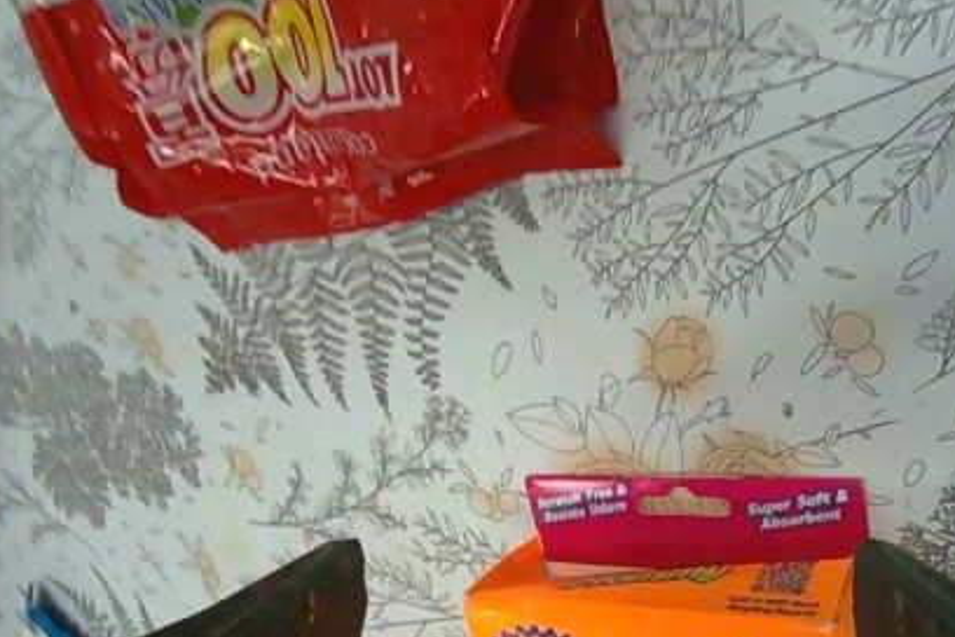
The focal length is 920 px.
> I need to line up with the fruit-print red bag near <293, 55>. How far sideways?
Left 0.070 metres.
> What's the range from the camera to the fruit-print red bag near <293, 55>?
0.203 metres.
